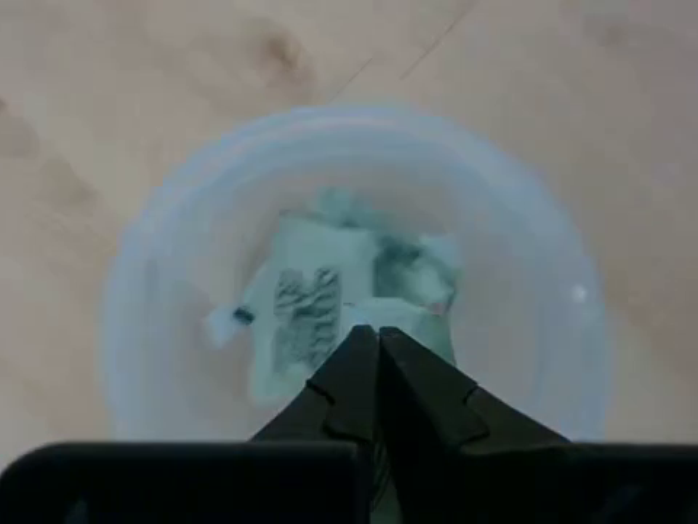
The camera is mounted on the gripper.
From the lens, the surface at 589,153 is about 6 inches away.
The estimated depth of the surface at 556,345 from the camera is 6 inches.
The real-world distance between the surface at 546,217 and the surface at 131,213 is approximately 5 inches.
